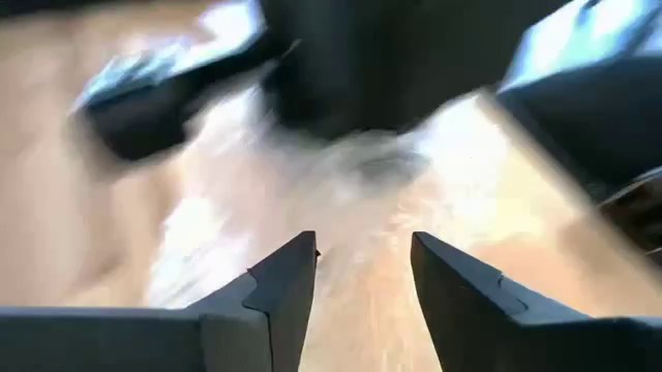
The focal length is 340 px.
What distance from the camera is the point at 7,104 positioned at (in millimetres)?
263

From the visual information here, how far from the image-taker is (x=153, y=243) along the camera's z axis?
0.212 meters

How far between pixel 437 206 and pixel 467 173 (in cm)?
4.1

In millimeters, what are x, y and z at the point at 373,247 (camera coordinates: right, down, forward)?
(26, 38, 221)

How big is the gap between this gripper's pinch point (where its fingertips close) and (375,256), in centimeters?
11.2

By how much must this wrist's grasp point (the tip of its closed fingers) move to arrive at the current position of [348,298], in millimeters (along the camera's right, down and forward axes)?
(-2, 47, 94)

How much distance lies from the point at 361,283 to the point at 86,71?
293 millimetres

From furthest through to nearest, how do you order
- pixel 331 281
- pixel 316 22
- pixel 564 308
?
pixel 331 281
pixel 316 22
pixel 564 308

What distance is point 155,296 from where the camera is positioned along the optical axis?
0.196 meters

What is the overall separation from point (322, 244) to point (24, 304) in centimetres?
17.4

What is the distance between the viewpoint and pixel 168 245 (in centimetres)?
21.3

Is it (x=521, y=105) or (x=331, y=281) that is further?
(x=521, y=105)

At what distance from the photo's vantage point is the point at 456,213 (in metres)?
0.239

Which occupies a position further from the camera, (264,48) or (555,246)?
(555,246)

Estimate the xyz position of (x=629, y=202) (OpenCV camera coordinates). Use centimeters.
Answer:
(21.1, 0.9, 23.7)

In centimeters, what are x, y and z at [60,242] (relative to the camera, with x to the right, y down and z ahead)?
(-17.2, 3.3, 20.9)

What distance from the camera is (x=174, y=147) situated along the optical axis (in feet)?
0.379

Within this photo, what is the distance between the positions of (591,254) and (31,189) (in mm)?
387

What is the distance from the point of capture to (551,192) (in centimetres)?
25.4

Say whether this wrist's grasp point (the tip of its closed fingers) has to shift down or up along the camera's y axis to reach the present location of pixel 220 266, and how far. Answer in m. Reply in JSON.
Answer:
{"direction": "down", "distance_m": 0.029}

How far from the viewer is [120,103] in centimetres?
10.6

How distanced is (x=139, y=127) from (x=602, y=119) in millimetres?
365

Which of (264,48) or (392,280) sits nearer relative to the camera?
(264,48)

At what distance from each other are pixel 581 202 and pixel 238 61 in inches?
10.36

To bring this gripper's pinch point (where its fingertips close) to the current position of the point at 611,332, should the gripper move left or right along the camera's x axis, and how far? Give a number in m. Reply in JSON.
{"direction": "right", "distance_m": 0.022}

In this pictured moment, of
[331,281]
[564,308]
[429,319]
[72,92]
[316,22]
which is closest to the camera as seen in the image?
[564,308]

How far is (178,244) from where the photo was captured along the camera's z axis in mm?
213
